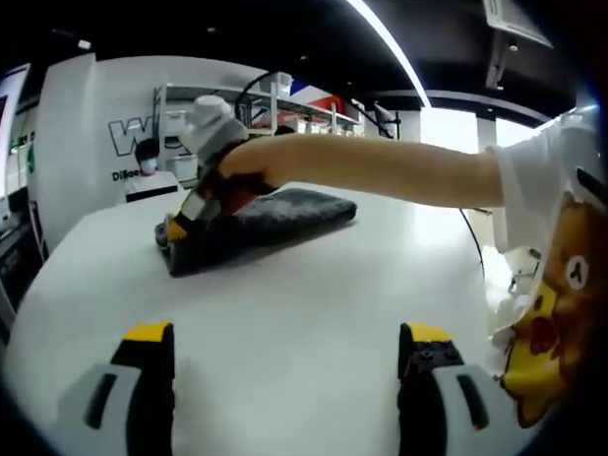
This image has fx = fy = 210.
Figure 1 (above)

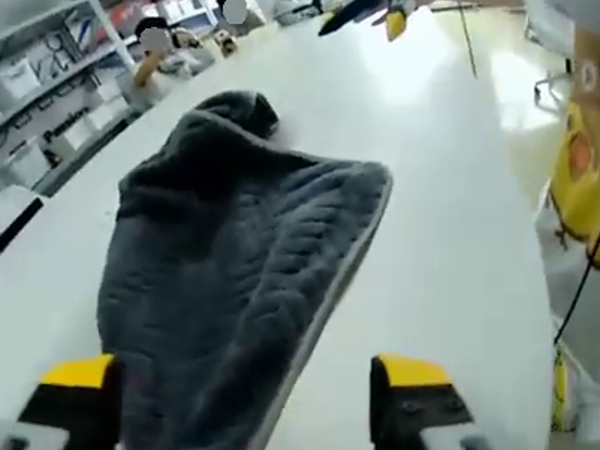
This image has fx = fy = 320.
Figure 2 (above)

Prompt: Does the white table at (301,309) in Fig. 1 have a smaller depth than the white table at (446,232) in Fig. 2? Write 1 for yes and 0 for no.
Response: 1

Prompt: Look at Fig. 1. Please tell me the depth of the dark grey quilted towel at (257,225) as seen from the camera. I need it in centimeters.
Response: 29

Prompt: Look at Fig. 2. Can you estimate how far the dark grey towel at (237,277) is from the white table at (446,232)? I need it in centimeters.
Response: 17

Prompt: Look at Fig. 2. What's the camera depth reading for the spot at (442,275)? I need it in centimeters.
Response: 20

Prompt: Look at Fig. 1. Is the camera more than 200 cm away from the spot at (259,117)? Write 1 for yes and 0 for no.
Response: 1

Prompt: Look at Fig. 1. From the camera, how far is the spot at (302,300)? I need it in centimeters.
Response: 19

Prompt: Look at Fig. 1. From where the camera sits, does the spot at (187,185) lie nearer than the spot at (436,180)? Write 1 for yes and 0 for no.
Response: 0

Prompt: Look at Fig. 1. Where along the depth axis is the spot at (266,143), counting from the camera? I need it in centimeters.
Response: 23

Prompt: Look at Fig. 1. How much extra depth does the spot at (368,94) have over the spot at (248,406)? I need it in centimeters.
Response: 466

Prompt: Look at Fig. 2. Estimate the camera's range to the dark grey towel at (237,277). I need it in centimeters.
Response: 24

